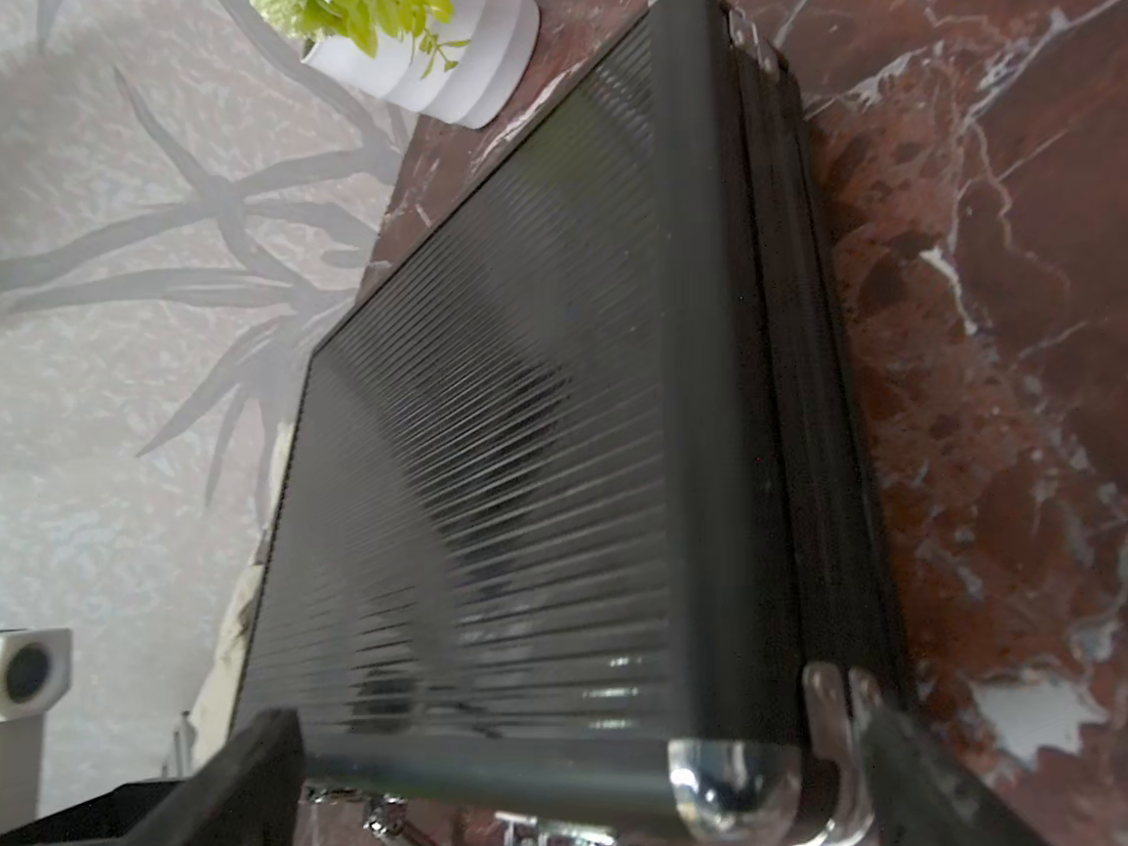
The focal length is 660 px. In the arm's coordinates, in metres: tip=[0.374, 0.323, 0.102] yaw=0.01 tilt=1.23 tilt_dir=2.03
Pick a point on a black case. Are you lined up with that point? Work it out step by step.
Black case: pixel (580, 537)
Where the gripper would land, going straight down: (689, 747)
Gap right in the image: about -0.030 m
Gap up in the image: about 0.040 m
Image right, in the arm's axes = (cos(yaw), sin(yaw)) = (cos(0.01), sin(0.01)) = (1.000, 0.010)
Image up, in the arm's axes = (-sin(yaw), cos(yaw)) = (-0.010, 1.000)
Move = gap right * image right + gap up * image up = -0.030 * (1.000, 0.010) + 0.040 * (-0.010, 1.000) = (-0.030, 0.040) m
Target = tip + move = (0.374, 0.323) + (-0.030, 0.040) = (0.344, 0.363) m
Distance to move = sqrt((-0.030)^2 + 0.040^2) = 0.050 m
Lined up (within 0.02 m)? 0.050 >= 0.02, so no
